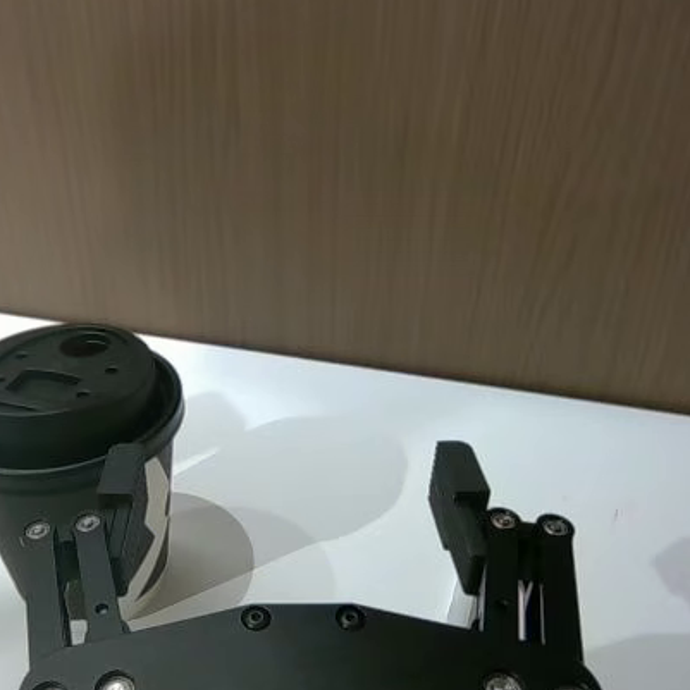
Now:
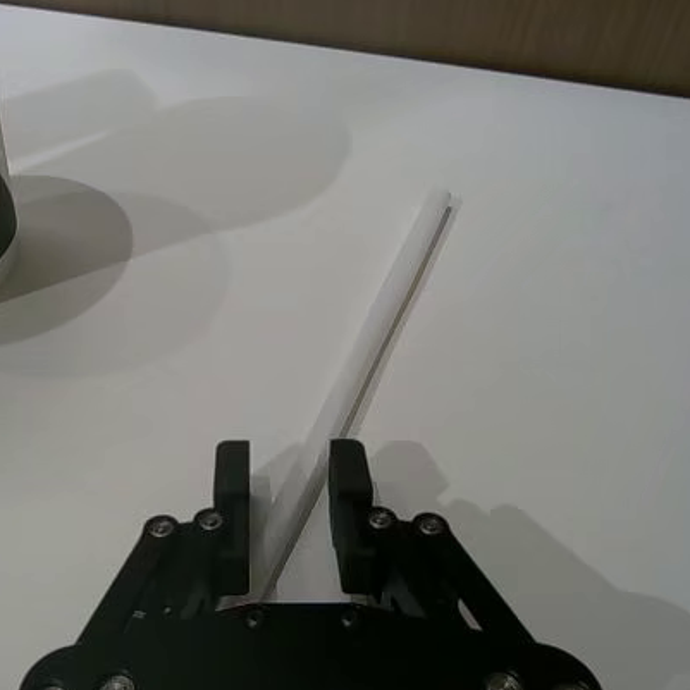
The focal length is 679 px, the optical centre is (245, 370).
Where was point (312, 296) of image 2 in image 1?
[402, 600]
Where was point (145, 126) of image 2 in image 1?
[243, 444]
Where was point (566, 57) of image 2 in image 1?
[562, 381]
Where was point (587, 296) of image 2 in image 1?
[615, 591]
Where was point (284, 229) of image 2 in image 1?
[369, 538]
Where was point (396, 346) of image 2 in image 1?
hidden
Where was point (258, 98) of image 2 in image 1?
[328, 417]
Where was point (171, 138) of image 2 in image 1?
[265, 455]
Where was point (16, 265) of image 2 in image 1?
[165, 576]
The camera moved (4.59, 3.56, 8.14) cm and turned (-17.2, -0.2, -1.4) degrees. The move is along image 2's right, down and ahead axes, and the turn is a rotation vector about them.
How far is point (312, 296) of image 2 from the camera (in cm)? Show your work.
Match in image 1: (402, 600)
Lens distortion: small
Without the rotation = (402, 600) rotated by (17.2, 0.2, 1.4) degrees = (393, 392)
Parallax in y = 392 - 296 = 96 px
Pixels from centre = 392 - 370 = 22 px
Depth = (focal length * move down - pixels from centre * move ahead) / parallax = (679 * 3.56 - 22 * 8.14) / 96 = (2417.24 - 179.08) / 96 = 2238.16 / 96 = 23.3 cm
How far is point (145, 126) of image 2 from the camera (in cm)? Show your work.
Match in image 1: (243, 444)
Lens distortion: small
Without the rotation = (243, 444) rotated by (17.2, 0.2, 1.4) degrees = (246, 238)
Parallax in y = 238 - 126 = 112 px
Pixels from centre = 238 - 370 = -132 px
Depth = (focal length * move down - pixels from centre * move ahead) / parallax = (679 * 3.56 - (-132) * 8.14) / 112 = (2417.24 - (-1074.48)) / 112 = 3491.72 / 112 = 31.2 cm
